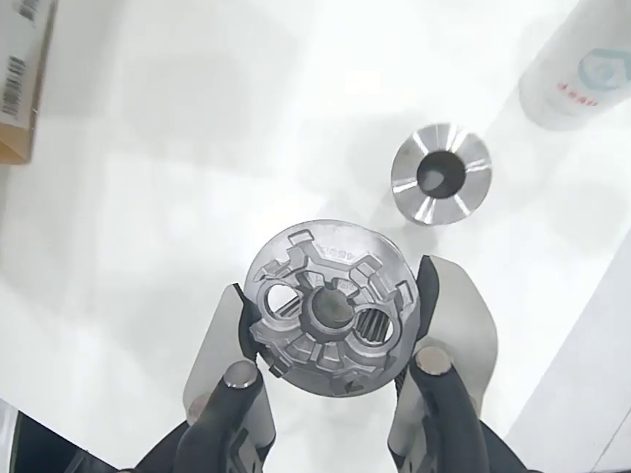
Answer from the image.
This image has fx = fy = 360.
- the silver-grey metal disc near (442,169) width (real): 4 centimetres.
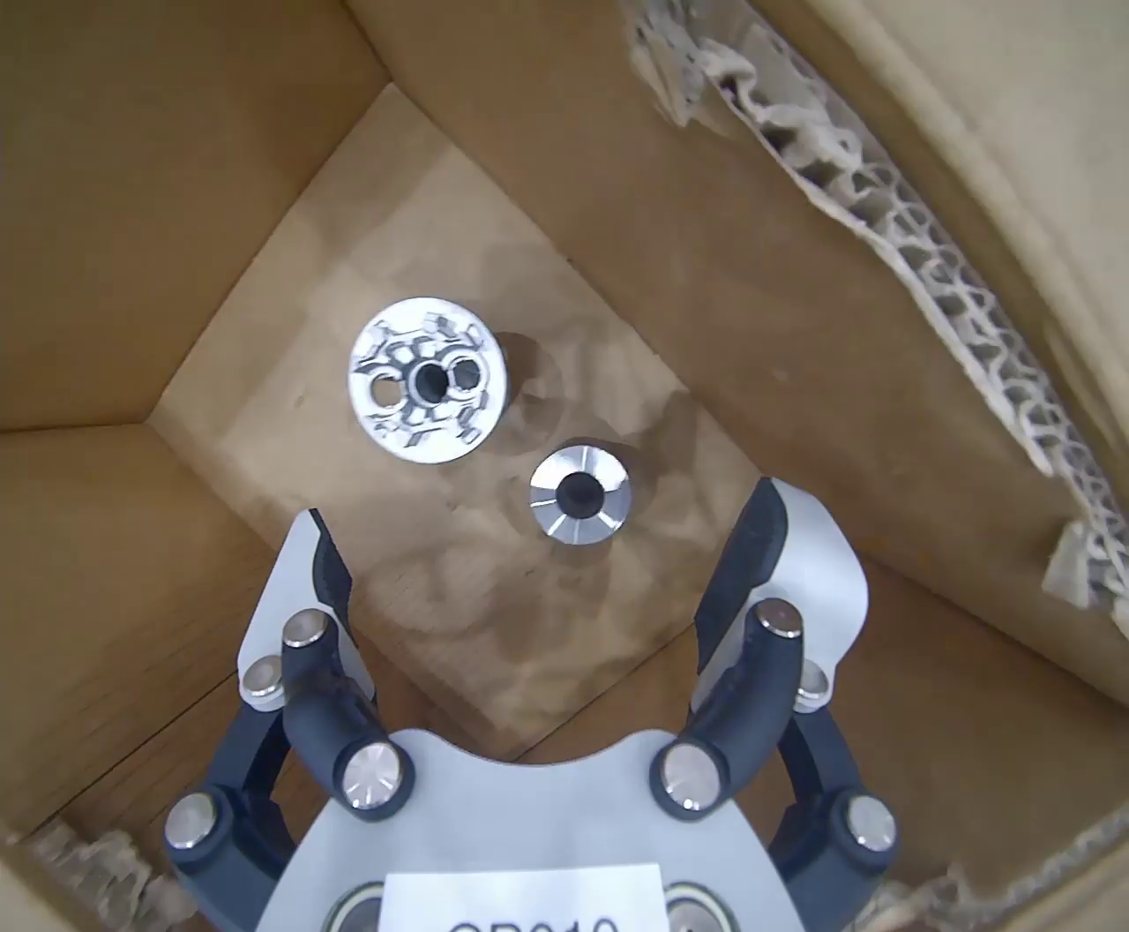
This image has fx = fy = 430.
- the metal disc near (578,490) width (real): 4 centimetres.
